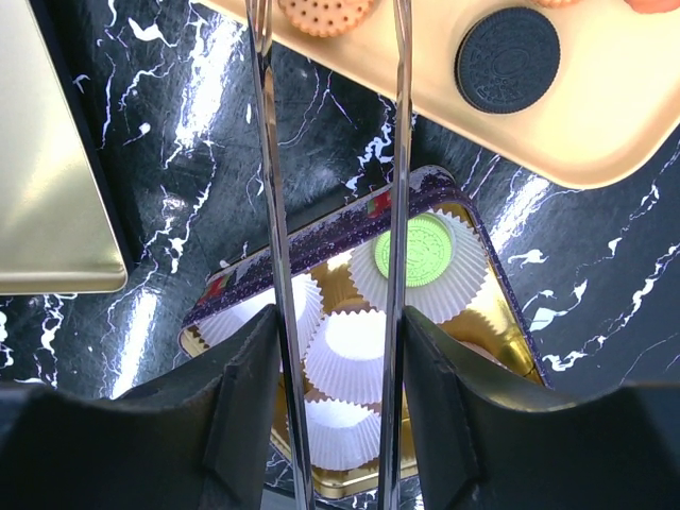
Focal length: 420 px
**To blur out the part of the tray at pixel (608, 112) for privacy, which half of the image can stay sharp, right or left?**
left

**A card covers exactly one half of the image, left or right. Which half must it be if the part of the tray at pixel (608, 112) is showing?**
left

